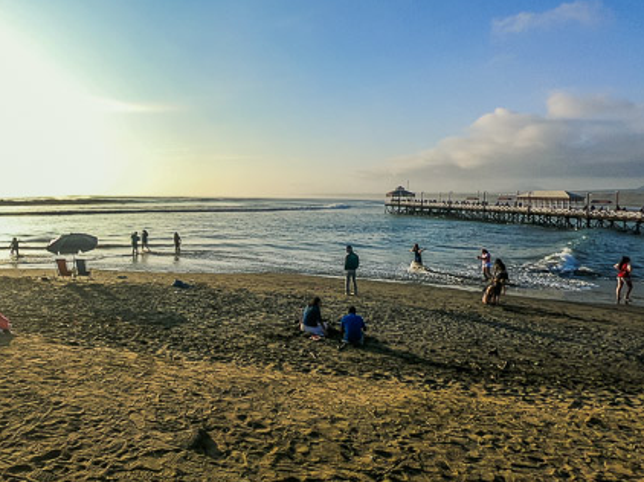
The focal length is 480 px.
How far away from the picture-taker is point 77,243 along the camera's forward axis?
1022 inches

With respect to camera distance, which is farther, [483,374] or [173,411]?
[483,374]

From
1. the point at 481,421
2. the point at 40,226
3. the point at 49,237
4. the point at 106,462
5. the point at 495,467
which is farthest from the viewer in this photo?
the point at 40,226

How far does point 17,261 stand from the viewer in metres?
27.3

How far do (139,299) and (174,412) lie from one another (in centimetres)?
994

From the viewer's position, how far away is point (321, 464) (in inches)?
252

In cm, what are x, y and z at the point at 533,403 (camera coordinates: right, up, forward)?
(360, -296, 986)

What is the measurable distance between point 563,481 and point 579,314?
46.4 feet

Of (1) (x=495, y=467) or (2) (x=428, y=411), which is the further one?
(2) (x=428, y=411)

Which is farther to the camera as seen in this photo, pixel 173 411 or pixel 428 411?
pixel 428 411

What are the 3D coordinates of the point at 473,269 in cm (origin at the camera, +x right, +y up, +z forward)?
(873, -179, 3274)

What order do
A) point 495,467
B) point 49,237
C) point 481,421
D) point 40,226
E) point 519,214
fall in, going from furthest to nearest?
point 519,214, point 40,226, point 49,237, point 481,421, point 495,467

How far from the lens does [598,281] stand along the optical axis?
99.8 ft

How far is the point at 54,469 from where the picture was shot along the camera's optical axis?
5.25 m

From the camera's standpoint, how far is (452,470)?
22.1ft

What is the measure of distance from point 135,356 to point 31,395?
116 inches

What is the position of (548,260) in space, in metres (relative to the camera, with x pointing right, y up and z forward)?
(14.45, -1.33, 36.92)

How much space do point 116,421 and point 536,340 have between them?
12.0m

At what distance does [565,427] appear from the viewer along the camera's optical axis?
8.71 metres

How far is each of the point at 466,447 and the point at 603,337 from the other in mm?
10343

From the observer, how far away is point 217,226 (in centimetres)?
6933

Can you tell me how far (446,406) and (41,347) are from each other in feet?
27.7

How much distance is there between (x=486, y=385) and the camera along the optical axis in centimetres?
1067
